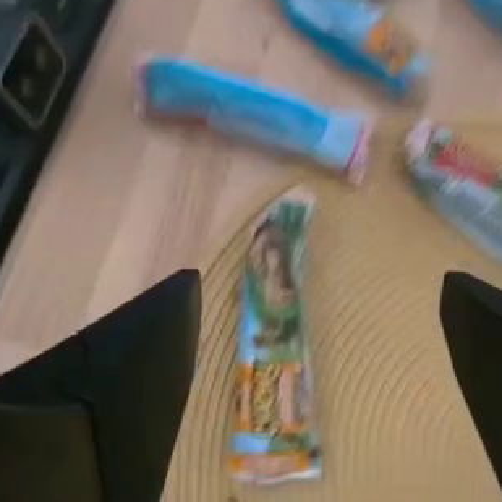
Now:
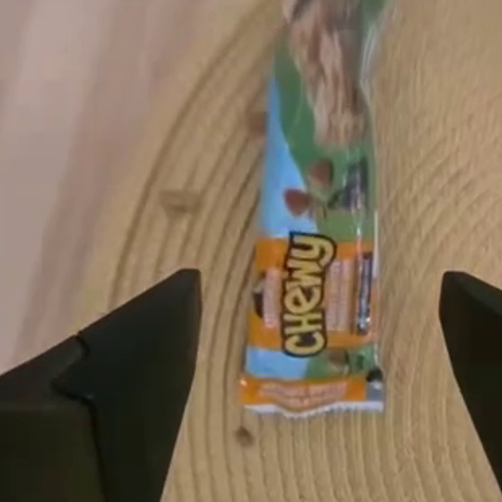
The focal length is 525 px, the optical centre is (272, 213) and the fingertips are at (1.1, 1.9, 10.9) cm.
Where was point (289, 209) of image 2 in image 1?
[253, 346]
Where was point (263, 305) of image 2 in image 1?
[240, 406]
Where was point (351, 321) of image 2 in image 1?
[294, 415]
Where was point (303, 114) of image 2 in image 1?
[258, 292]
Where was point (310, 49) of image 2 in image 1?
[261, 258]
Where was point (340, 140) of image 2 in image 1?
[280, 305]
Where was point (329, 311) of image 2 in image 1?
[280, 408]
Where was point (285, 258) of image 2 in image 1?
[252, 376]
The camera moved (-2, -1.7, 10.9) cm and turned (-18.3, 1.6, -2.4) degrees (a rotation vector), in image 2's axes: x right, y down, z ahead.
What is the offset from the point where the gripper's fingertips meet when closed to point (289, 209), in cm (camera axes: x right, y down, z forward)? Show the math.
In image 1: (253, 346)
Lens distortion: small
With the camera's turn undone = (253, 346) rotated by (18.3, -1.6, 2.4) degrees = (237, 174)
Parallax in x = 237 - 289 = -52 px
Pixels from centre = 237 - 272 = -35 px
Depth = (focal length × move right - pixels from centre × move ahead) / parallax = (525 × (-2) - (-35) × 10.9) / (-52) = (-1050 - (-381.5)) / (-52) = -668.5 / (-52) = 12.9 cm
Right of the camera = (x - centre x) × depth / focal length = (289 - 272) × 12.9 / 525 = 0.4 cm
Down from the camera = (y - centre y) × depth / focal length = (209 - 213) × 12.9 / 525 = -0.1 cm
Offset = (right, down, depth) - fingertips = (0.4, -0.1, 12.9) - (1.1, 1.9, 10.9) = (-0.7, -2.0, 2.0) cm
Is that point where the fingertips would close? no
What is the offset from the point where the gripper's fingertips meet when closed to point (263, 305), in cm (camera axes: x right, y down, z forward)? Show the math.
In image 1: (240, 406)
Lens distortion: small
With the camera's turn undone = (240, 406) rotated by (18.3, -1.6, 2.4) degrees = (223, 229)
Parallax in y = 229 - 305 = -76 px
Pixels from centre = 229 - 213 = 16 px
Depth = (focal length × move down - pixels from centre × move ahead) / parallax = (525 × (-1.7) - 16 × 10.9) / (-76) = (-892.5 - 174.4) / (-76) = -1066.9 / (-76) = 14.0 cm
Right of the camera = (x - centre x) × depth / focal length = (263 - 272) × 14.0 / 525 = -0.2 cm
Down from the camera = (y - centre y) × depth / focal length = (305 - 213) × 14.0 / 525 = 2.5 cm
Offset = (right, down, depth) - fingertips = (-0.2, 2.5, 14.0) - (1.1, 1.9, 10.9) = (-1.3, 0.6, 3.1) cm
Is that point where the fingertips would close? no
